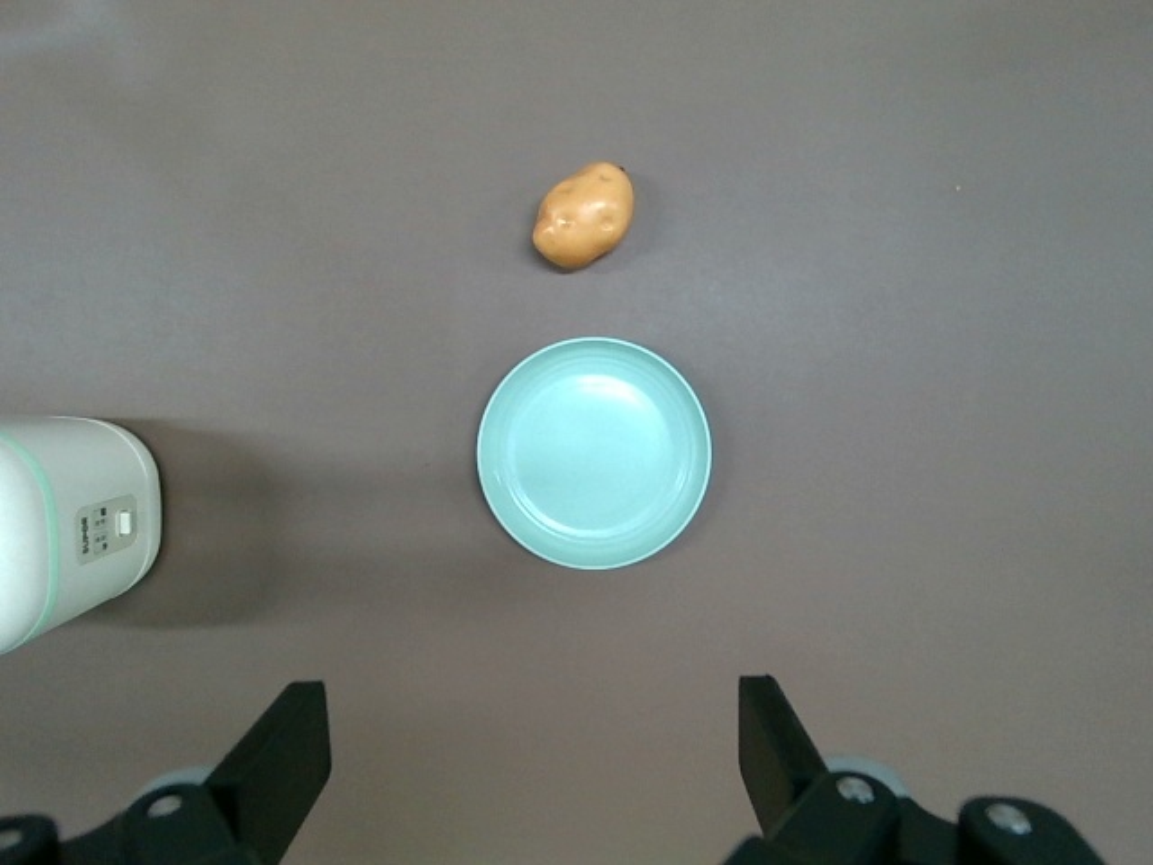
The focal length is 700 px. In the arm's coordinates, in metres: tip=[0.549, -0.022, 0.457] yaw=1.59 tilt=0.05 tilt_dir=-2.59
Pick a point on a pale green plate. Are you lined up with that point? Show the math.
Pale green plate: pixel (595, 449)
Going straight down, the gripper lands at: (589, 449)
Error right in the image ≈ 0.005 m
Error up in the image ≈ 0.000 m
Image right, in the arm's axes = (cos(yaw), sin(yaw)) = (cos(1.59), sin(1.59)) = (-0.019, 1.000)
Image up, in the arm's axes = (-sin(yaw), cos(yaw)) = (-1.000, -0.019)
Move = error right × image right + error up × image up = 0.005 × (-0.019, 1.000) + 0.000 × (-1.000, -0.019) = (0.000, 0.005) m
Goal = tip + move = (0.549, -0.022) + (0.000, 0.005) = (0.549, -0.017) m
Distance to move = √(0.000² + 0.005²) = 0.005 m
Lined up (within 0.02 m)? 0.005 < 0.02, so yes
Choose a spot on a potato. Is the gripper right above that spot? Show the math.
Potato: pixel (586, 211)
Going straight down, the gripper lands at: (589, 449)
Error right in the image ≈ 0.004 m
Error up in the image ≈ 0.191 m
Image right, in the arm's axes = (cos(yaw), sin(yaw)) = (cos(1.59), sin(1.59)) = (-0.019, 1.000)
Image up, in the arm's axes = (-sin(yaw), cos(yaw)) = (-1.000, -0.019)
Move = error right × image right + error up × image up = 0.004 × (-0.019, 1.000) + 0.191 × (-1.000, -0.019) = (-0.191, 0.000) m
Goal = tip + move = (0.549, -0.022) + (-0.191, 0.000) = (0.358, -0.022) m
Distance to move = √((-0.191)² + 0.000²) = 0.191 m
Lined up (within 0.02 m)? 0.191 ≥ 0.02, so no
